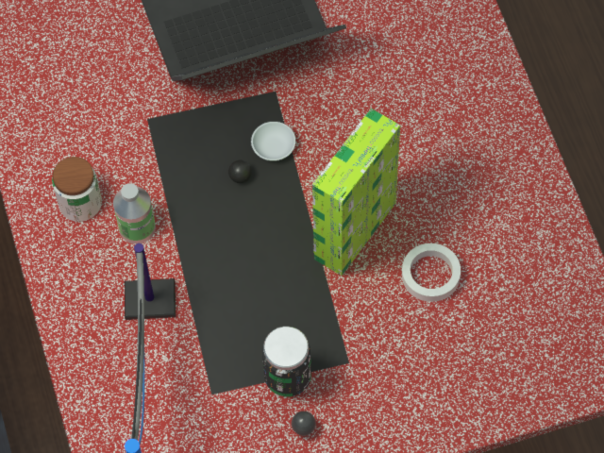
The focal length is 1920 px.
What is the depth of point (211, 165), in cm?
355.2
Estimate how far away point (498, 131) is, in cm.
357.4
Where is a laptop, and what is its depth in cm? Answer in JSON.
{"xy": [228, 30], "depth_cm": 366.6}
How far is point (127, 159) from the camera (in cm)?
356.1
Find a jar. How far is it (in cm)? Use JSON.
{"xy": [287, 361], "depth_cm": 323.1}
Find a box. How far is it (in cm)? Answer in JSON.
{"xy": [356, 192], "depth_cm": 322.9}
